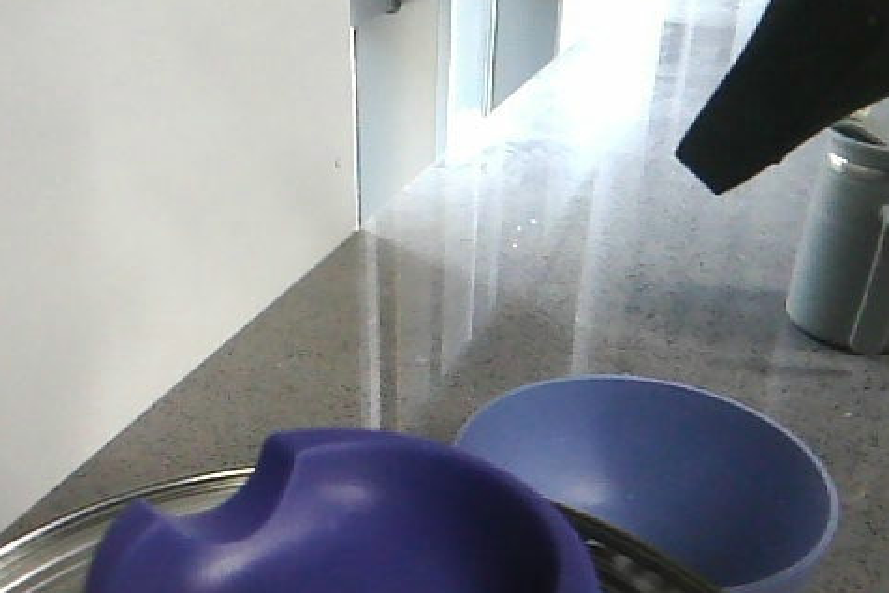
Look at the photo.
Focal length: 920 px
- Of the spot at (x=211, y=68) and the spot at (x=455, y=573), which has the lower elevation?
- It's the spot at (x=211, y=68).
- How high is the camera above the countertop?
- The camera is at 293 mm.
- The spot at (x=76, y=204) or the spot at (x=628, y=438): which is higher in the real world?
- The spot at (x=76, y=204) is higher.
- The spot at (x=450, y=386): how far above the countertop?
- It's 0 mm up.
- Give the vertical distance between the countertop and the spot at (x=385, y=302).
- Its height is 0 mm.
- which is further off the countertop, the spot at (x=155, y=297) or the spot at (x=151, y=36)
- It's the spot at (x=151, y=36).
